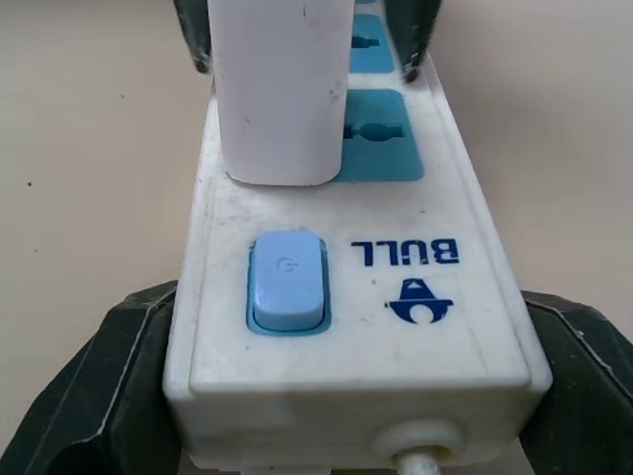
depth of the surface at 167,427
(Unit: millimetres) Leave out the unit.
72
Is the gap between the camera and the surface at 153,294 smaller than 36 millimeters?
no
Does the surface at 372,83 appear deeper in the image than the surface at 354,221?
yes
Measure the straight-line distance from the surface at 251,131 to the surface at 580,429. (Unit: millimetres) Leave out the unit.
66
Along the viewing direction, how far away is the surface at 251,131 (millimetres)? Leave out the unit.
86
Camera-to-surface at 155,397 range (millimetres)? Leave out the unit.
69
